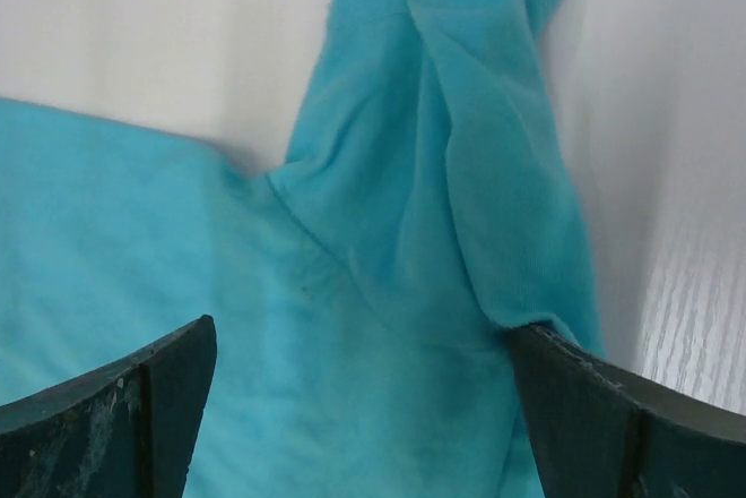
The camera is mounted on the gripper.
How far ahead of the fingertips, along the gripper's axis, is the cloth near 87,232 (metres)? No need to be exact. Leave out the unit.
0.07
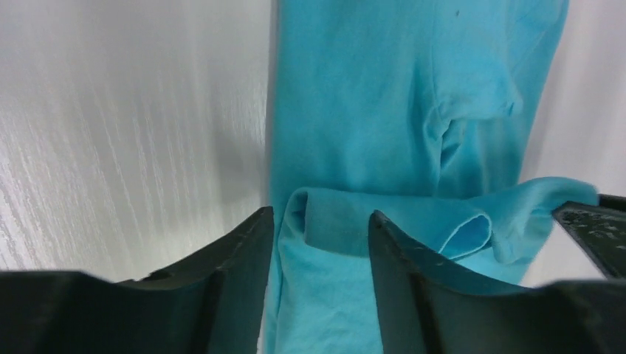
How far ahead of the fingertips, along the gripper's axis, is the cloth near 411,77 (metres)? No need to be exact. Leave out the unit.
0.07
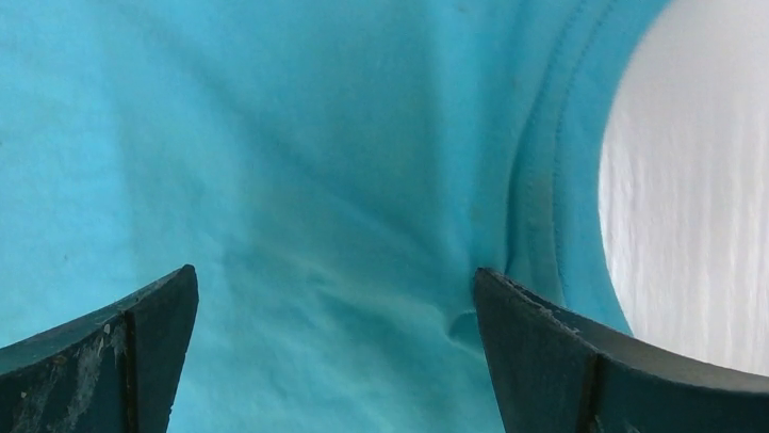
How far ahead of the fingertips, along the gripper's axis, is the cloth near 308,125 (metres)? No need to be exact. Leave out the unit.
0.04
